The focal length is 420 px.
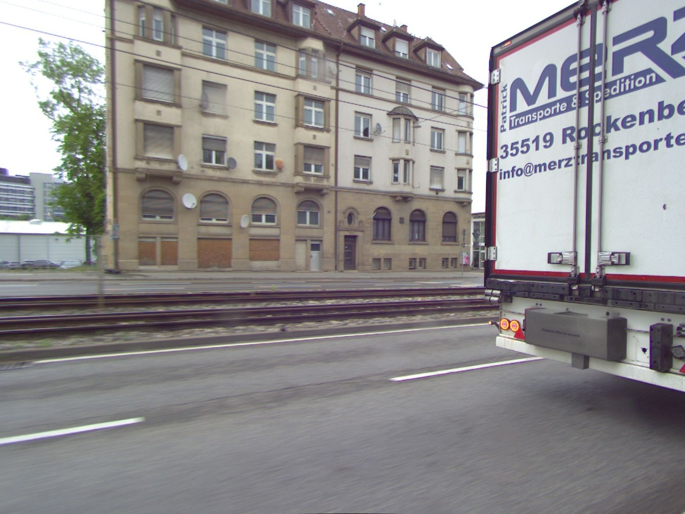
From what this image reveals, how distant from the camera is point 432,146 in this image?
4801 mm

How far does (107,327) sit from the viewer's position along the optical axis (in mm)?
7706

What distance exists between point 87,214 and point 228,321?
3723 cm

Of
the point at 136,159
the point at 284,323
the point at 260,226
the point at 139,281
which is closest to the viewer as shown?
the point at 284,323

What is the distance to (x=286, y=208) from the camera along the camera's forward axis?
2952 cm

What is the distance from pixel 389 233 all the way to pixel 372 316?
985 inches

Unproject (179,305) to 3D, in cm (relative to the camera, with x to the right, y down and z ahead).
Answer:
(-405, 116, 1059)

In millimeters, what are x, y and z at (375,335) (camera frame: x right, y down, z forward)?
(628, 1431, 7971)

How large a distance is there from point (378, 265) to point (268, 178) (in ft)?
35.9

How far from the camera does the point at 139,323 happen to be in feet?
26.1

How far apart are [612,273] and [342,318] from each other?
648 centimetres

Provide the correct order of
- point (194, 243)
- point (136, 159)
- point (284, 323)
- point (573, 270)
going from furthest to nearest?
1. point (194, 243)
2. point (136, 159)
3. point (284, 323)
4. point (573, 270)

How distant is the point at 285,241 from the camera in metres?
29.6

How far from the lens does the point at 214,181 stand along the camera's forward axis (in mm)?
27060

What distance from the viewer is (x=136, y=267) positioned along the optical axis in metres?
25.0

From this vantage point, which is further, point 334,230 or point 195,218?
point 334,230

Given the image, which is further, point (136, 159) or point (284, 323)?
point (136, 159)

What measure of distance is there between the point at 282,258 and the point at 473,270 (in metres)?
25.7

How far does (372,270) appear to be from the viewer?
101 feet

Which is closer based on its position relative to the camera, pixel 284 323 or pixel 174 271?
pixel 284 323

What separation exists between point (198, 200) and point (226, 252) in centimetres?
366

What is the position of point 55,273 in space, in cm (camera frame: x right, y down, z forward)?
(-1384, 79, 2076)

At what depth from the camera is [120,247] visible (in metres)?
24.7
